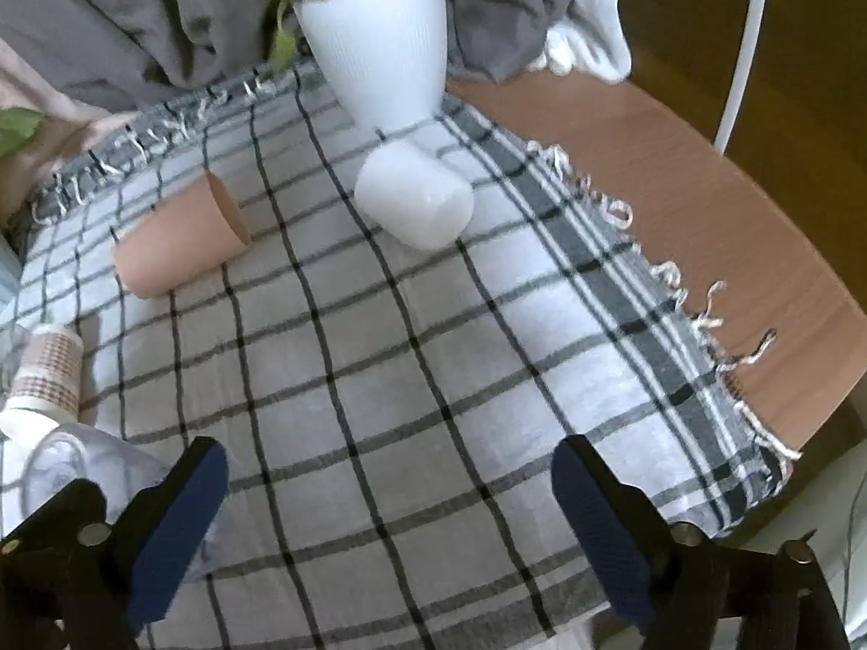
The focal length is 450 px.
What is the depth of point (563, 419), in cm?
24.5
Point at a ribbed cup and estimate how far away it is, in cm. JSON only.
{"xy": [42, 382], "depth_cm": 27.0}
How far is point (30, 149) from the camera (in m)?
0.430
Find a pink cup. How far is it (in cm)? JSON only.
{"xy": [181, 242], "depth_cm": 32.3}
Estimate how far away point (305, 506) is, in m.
0.248
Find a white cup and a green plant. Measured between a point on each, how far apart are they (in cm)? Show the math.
White cup: pixel (415, 198), depth ≈ 28.9 cm
Green plant: pixel (382, 34), depth ≈ 32.7 cm
Difference in the image plane ≈ 16.2 cm
Depth difference = 32.7 − 28.9 = 3.8 cm
Total distance = √(difference in the image plane² + depth difference²) = √(16.2² + 3.8²) = 16.6 cm
